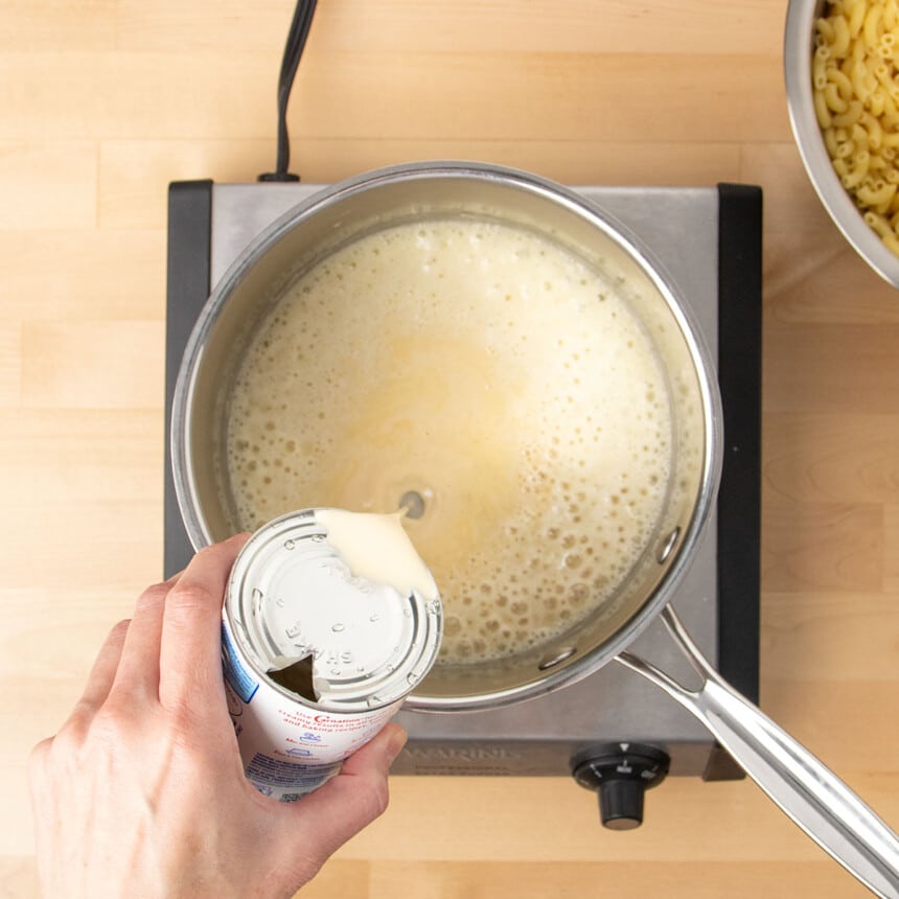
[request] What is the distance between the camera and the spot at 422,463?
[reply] Roughly 68.0 centimetres.
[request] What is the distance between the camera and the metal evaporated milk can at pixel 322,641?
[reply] Roughly 47.9 centimetres.
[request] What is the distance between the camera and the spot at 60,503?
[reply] Roughly 77.0 centimetres.
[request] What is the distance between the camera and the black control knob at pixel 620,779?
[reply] Roughly 69.1 centimetres.
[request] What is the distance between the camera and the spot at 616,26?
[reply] Roughly 77.6 centimetres.
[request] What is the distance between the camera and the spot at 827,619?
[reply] Roughly 76.9 centimetres.
